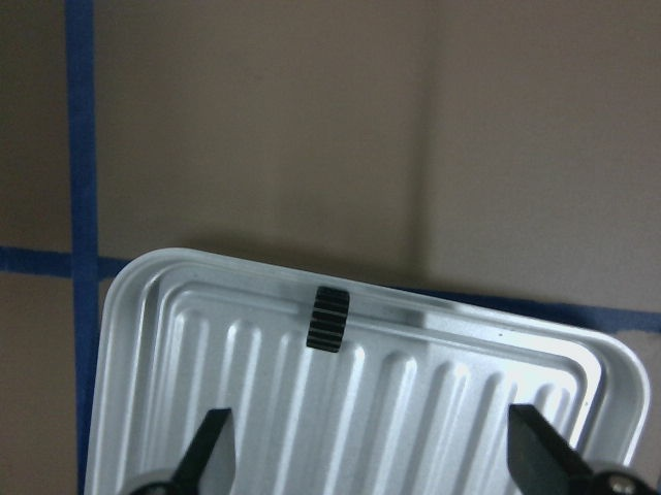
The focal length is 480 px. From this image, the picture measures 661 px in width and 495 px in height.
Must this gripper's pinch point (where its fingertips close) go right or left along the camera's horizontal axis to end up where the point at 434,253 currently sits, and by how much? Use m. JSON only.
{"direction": "right", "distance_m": 0.026}

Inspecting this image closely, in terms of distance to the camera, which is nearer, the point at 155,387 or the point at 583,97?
the point at 583,97

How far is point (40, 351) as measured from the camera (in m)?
0.191

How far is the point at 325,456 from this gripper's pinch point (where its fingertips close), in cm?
4.5

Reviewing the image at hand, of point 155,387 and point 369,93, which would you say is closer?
point 369,93

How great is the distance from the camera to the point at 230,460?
0.475 ft

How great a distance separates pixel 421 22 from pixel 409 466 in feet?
0.551

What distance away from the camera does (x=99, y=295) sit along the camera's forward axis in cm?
18.6

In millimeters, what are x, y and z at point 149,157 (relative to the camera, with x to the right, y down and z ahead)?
(-66, -33, 174)

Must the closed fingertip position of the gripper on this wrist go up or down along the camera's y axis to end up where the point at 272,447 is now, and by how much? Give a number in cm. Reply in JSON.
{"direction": "down", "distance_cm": 2.2}

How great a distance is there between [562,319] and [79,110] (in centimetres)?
19.4

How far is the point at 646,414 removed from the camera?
180mm

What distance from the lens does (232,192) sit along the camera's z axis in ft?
0.576

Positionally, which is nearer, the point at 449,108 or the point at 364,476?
the point at 449,108

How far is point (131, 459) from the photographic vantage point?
0.644ft

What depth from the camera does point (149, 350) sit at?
18.6 centimetres

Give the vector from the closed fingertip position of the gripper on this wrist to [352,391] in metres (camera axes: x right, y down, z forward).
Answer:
(-0.004, -0.002, 0.027)

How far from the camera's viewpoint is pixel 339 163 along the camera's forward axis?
0.566 ft

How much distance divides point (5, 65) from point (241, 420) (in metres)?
0.157

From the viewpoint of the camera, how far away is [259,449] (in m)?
0.194

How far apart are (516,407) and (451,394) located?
0.152 feet

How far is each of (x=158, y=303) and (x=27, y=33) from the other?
0.347 ft

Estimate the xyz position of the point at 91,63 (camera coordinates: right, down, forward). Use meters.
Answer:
(-0.085, -0.066, 0.168)

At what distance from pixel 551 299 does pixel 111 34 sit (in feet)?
0.608

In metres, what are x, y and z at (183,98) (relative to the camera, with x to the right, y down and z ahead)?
(-0.053, -0.053, 0.170)
